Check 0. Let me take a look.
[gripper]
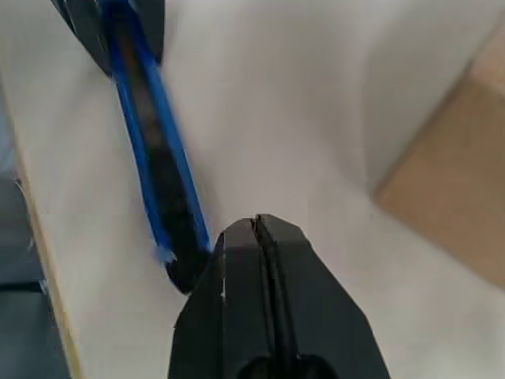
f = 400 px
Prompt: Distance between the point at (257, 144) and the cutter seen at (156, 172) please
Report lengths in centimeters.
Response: Taking depth into account, the point at (257, 144) and the cutter seen at (156, 172) are 3.8 centimeters apart.

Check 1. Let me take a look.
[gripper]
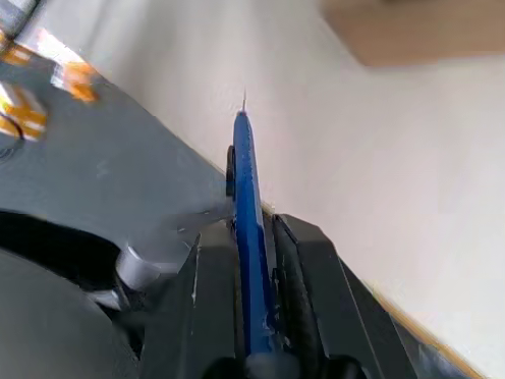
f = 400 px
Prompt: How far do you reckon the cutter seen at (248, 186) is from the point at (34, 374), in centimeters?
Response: Between the cutter seen at (248, 186) and the point at (34, 374), the distance is 16.4 centimeters.

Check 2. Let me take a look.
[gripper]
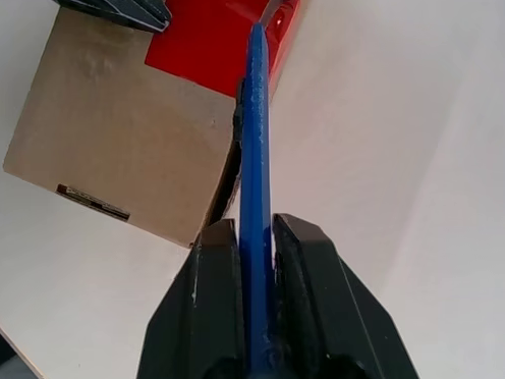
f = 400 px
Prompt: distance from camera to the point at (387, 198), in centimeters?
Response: The camera is separated from the point at (387, 198) by 21.5 centimeters.

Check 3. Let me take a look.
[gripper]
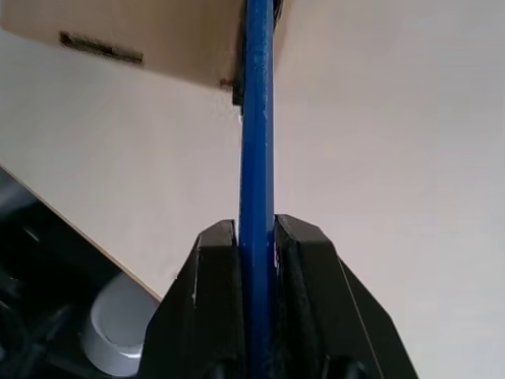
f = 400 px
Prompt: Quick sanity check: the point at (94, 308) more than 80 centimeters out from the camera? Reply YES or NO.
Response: NO.

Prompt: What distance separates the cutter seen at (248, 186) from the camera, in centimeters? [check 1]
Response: The camera's distance to the cutter seen at (248, 186) comes out to 10.0 centimeters.

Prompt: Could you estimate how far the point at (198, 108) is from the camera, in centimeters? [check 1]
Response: The camera is separated from the point at (198, 108) by 29.9 centimeters.

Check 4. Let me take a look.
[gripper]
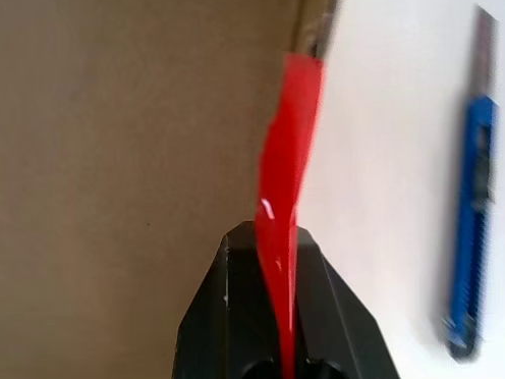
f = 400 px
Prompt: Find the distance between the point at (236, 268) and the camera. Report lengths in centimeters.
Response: The z-distance from the camera to the point at (236, 268) is 6.9 centimeters.

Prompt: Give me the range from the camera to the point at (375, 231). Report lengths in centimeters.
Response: Relative to the camera, the point at (375, 231) sits at a depth of 18.4 centimeters.

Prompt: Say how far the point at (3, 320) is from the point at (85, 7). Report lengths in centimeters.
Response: The point at (3, 320) and the point at (85, 7) are 13.9 centimeters apart.

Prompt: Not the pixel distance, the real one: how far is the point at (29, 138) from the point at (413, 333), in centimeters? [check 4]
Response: Between the point at (29, 138) and the point at (413, 333), the distance is 19.1 centimeters.

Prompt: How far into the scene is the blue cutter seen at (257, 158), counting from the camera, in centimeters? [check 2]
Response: The estimated depth of the blue cutter seen at (257, 158) from the camera is 9.9 centimeters.

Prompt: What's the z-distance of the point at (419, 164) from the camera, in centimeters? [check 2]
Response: The estimated depth of the point at (419, 164) from the camera is 21.4 centimeters.

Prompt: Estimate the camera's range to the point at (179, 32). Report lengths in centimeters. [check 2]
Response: Measured from the camera, the point at (179, 32) is 14.9 centimeters away.

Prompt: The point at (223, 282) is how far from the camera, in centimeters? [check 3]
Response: The camera sees the point at (223, 282) at a depth of 6.7 centimeters.

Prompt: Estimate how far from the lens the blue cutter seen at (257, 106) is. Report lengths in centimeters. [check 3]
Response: Measured from the camera, the blue cutter seen at (257, 106) is 9.3 centimeters away.

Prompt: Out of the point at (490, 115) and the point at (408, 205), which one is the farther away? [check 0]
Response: Of the pair the point at (490, 115) and the point at (408, 205), the one farther out is the point at (408, 205).

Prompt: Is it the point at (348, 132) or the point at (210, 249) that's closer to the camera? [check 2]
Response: Depth-wise, of the point at (348, 132) and the point at (210, 249), the nearer is the point at (210, 249).

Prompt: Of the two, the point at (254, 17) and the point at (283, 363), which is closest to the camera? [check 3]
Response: The nearer to the camera, of the point at (254, 17) and the point at (283, 363), is the point at (283, 363).

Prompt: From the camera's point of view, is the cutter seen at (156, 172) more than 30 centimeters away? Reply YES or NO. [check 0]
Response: NO.

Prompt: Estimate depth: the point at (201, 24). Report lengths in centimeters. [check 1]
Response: The distance from the camera to the point at (201, 24) is 31.4 centimeters.

